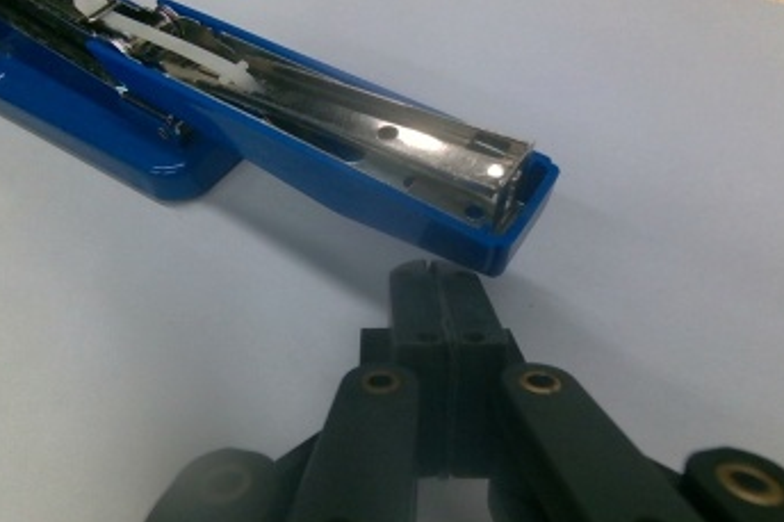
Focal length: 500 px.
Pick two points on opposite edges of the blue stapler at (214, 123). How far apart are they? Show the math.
True span ≈ 4.5 cm
Edges: (185, 198), (250, 35)
Span in the image = √((250 - 185)² + (198 - 35)²) = 175 px
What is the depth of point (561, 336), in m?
0.114
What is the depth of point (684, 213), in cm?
13.3
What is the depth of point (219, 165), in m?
0.135
